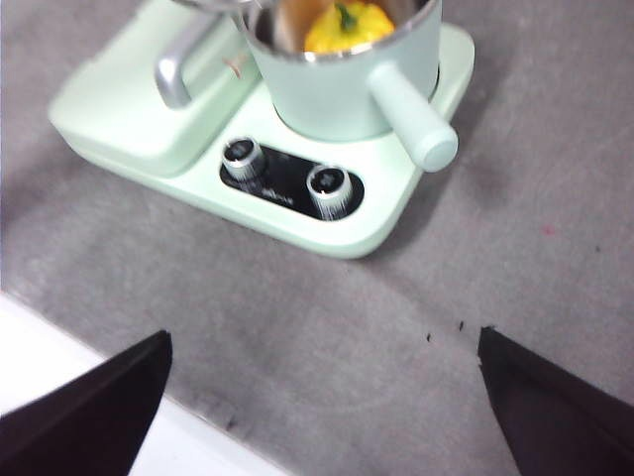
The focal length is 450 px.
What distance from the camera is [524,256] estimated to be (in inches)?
13.94

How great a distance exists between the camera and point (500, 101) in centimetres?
44.0

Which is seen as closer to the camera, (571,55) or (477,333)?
(477,333)

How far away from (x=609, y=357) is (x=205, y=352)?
297 millimetres

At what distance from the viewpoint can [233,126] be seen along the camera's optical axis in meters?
0.413

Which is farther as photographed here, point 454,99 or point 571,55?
point 571,55

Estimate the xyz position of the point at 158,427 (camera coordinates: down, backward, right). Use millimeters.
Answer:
(145, -340, -126)

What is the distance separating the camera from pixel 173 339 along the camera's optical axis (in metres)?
0.376

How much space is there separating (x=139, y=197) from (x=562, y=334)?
0.406 metres

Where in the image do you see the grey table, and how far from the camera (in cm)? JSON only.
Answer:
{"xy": [297, 328], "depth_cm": 36.0}

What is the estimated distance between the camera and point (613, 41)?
451 millimetres

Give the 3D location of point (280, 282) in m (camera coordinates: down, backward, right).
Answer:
(0.039, -0.384, -0.038)

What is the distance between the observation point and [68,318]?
0.408m

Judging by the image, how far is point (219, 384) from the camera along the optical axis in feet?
1.144

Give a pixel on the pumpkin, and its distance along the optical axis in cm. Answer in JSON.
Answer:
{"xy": [349, 26], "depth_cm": 35.5}

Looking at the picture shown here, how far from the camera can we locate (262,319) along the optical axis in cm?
36.9

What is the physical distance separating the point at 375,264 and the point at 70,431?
1.008 ft

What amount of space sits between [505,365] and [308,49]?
0.326m

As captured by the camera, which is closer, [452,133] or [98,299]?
[452,133]
